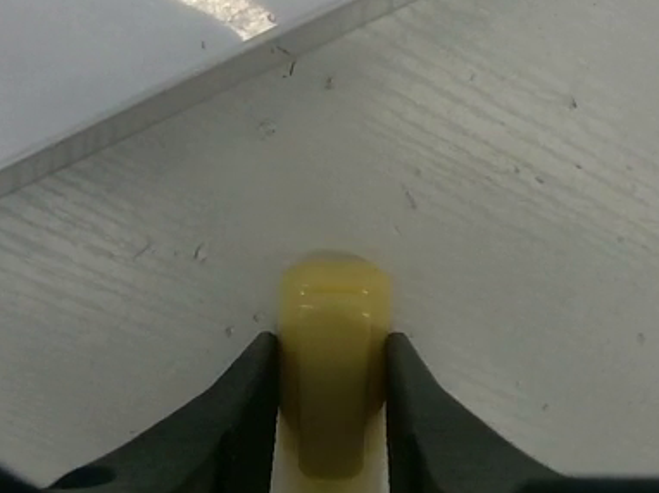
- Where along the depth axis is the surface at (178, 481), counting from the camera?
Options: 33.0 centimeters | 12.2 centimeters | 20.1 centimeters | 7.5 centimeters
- 7.5 centimeters
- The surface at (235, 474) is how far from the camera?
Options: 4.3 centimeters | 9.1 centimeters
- 9.1 centimeters
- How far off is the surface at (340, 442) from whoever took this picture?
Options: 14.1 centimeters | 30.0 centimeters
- 14.1 centimeters
